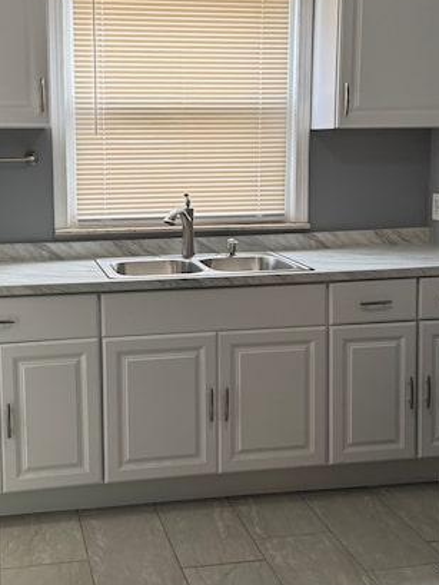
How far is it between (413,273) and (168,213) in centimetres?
107

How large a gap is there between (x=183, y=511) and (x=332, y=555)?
23.5 inches

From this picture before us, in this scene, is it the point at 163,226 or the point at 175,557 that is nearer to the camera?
the point at 175,557

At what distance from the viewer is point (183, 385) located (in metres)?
3.17

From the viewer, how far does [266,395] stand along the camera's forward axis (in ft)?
10.7

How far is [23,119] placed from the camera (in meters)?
3.15

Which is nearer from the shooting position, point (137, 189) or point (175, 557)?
point (175, 557)

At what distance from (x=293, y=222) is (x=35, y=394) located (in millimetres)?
1455

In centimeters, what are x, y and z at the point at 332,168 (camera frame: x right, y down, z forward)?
(51, -57, 385)

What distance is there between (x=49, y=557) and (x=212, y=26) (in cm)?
223

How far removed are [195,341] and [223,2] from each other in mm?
1501

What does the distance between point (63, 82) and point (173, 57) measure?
49 cm

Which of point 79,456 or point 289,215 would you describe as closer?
point 79,456

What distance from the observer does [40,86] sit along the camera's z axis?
3144 mm

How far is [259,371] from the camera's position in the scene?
3.24m

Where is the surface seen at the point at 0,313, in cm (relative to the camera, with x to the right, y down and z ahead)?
(-77, 7, 295)

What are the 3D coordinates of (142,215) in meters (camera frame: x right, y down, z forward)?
(-0.34, -0.34, 3.67)

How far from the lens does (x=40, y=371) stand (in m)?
3.02

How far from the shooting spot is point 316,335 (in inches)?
129

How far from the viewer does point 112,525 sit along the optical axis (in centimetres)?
310

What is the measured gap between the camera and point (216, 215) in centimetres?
376
